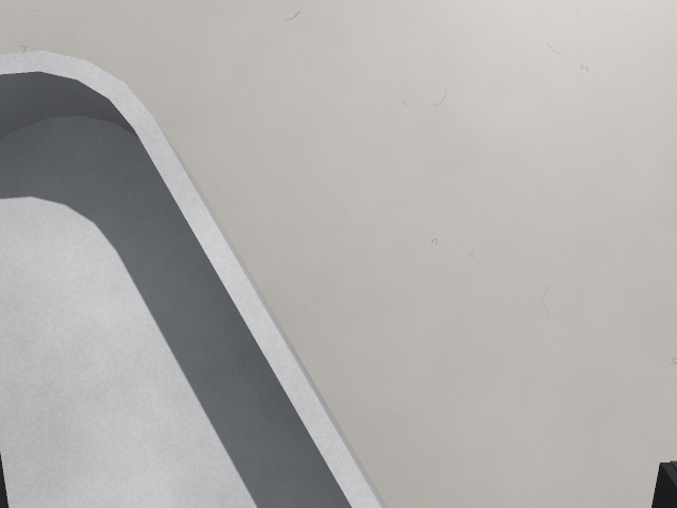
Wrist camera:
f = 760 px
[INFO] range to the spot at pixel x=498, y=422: 19.8 cm
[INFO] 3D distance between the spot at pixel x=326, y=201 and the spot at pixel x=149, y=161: 5.1 cm
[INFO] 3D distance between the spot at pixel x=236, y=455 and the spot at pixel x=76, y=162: 9.3 cm
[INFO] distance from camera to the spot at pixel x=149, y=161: 21.2 cm
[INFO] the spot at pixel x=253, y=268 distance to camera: 20.8 cm
